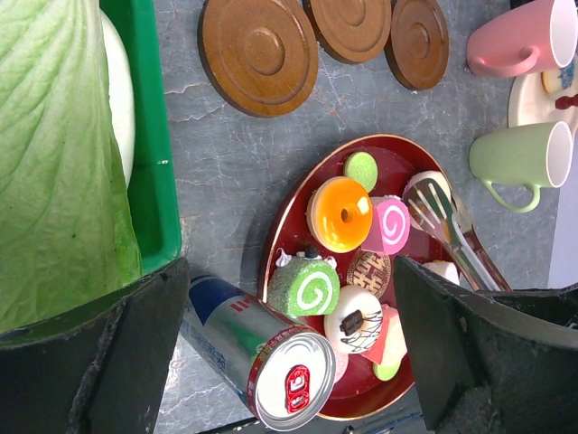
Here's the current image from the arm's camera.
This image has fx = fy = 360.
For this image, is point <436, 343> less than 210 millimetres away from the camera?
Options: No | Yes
Yes

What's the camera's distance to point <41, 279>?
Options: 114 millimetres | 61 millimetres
114 millimetres

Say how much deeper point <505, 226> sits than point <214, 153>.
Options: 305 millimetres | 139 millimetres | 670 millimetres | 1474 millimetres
305 millimetres

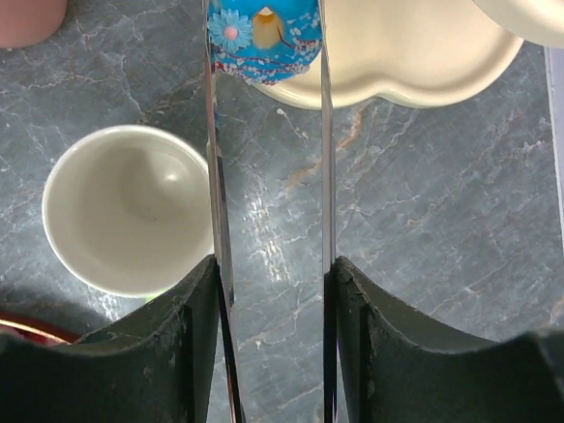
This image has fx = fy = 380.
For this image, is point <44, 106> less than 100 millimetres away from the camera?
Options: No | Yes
No

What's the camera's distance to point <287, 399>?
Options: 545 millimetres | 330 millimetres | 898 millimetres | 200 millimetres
330 millimetres

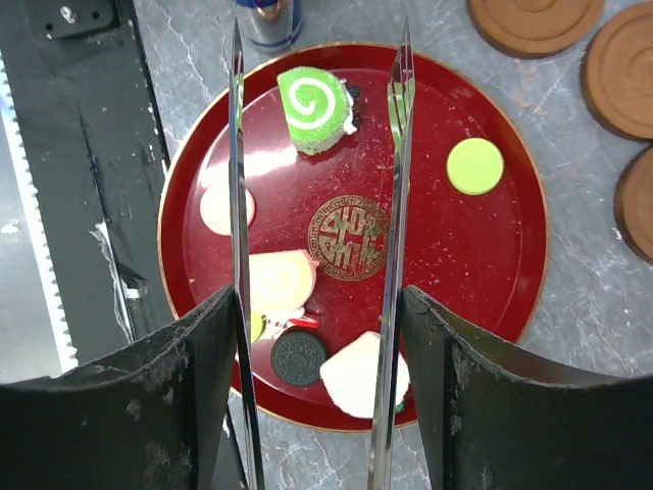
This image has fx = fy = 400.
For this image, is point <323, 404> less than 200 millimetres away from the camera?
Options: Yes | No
No

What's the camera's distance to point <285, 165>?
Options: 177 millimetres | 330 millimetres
330 millimetres

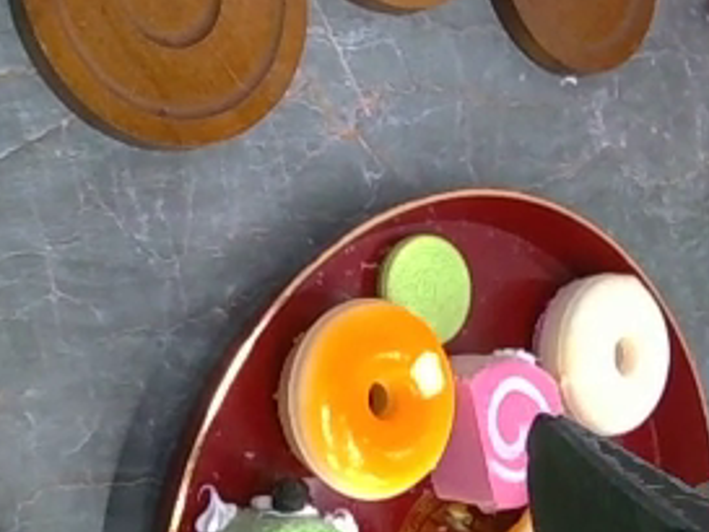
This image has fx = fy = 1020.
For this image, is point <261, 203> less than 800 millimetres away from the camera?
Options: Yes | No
Yes

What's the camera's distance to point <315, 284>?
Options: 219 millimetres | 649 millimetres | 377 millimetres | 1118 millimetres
377 millimetres

